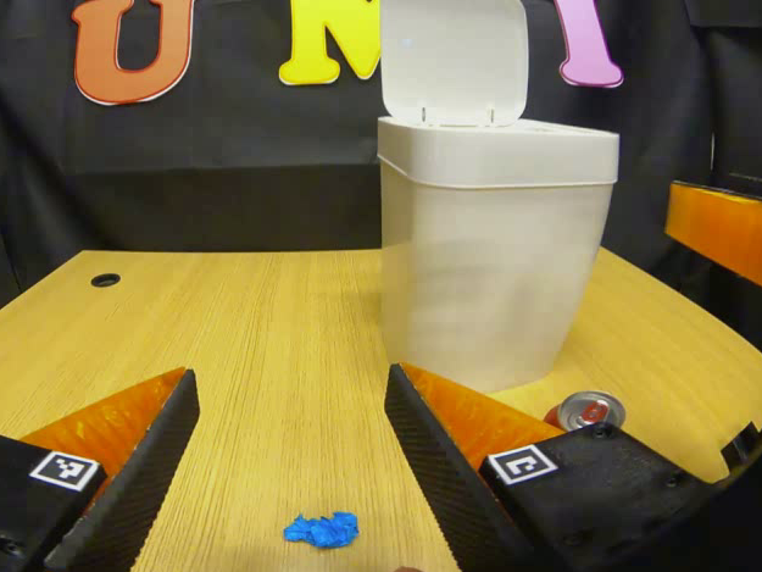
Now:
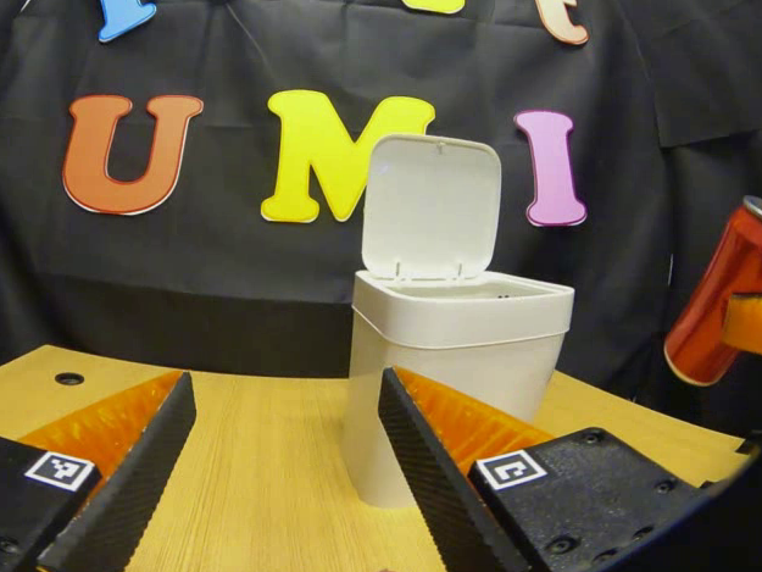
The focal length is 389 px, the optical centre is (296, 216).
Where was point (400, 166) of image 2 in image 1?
[415, 10]
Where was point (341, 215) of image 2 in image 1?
[364, 73]
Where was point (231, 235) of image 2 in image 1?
[251, 105]
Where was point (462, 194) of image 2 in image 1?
[486, 38]
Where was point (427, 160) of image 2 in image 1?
[443, 4]
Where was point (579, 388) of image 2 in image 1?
[627, 270]
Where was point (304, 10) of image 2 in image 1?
out of view
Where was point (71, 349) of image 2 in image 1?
[106, 250]
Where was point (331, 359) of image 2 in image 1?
[368, 228]
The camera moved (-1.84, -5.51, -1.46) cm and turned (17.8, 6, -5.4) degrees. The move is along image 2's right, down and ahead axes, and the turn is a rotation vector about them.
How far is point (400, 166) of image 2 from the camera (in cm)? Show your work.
Same point in image 1: (415, 10)
Lens distortion: too large to triangulate
Depth by eye: about 45.0 cm
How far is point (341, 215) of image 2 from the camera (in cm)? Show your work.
Same point in image 1: (364, 73)
Lens distortion: too large to triangulate
Depth by eye: about 74.3 cm
